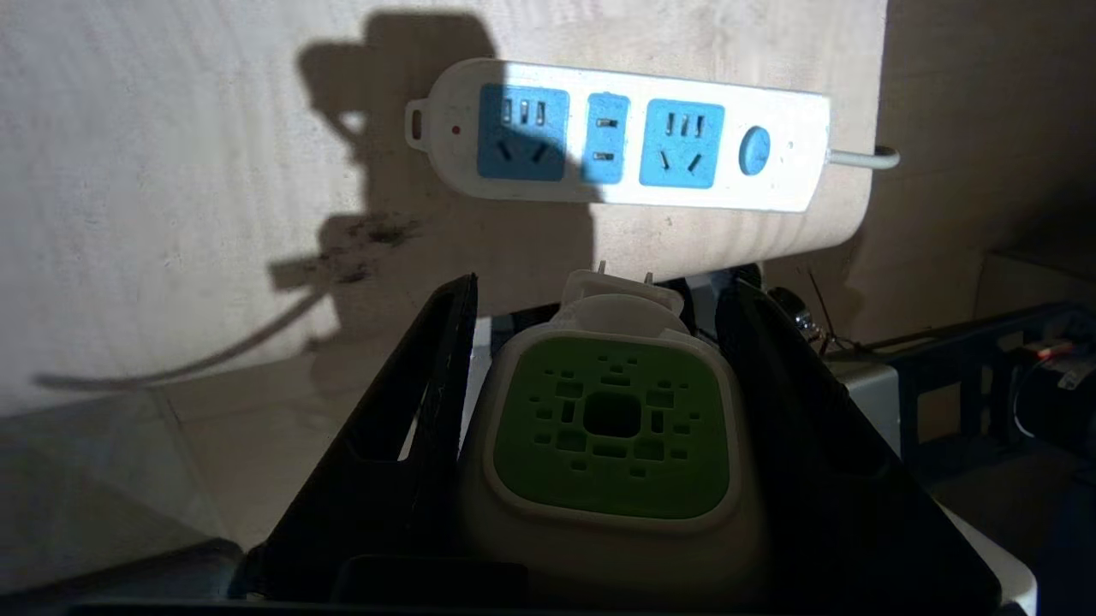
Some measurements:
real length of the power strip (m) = 0.18
